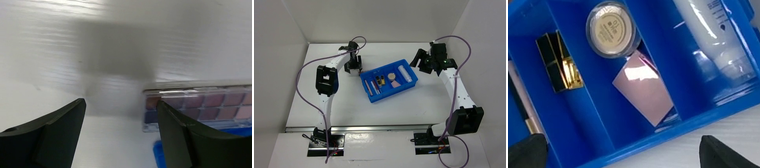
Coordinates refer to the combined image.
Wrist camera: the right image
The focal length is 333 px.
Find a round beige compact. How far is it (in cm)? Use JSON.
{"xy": [609, 29], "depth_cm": 35.6}
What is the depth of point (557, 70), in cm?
40.9
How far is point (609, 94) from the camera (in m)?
0.370
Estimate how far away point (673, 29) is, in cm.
35.0
